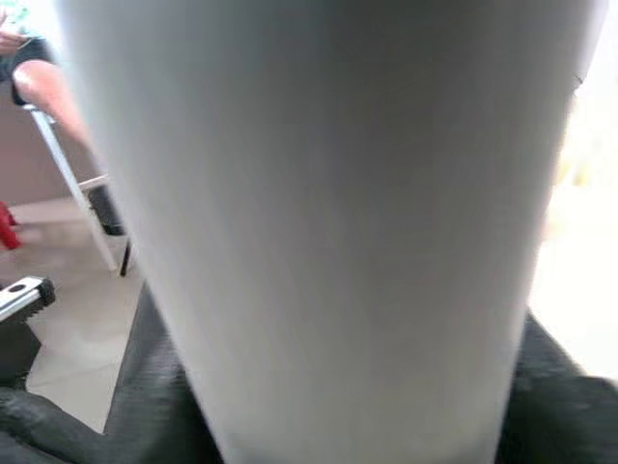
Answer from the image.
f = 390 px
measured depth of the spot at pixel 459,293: 5.1 centimetres
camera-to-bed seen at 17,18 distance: Not in the image
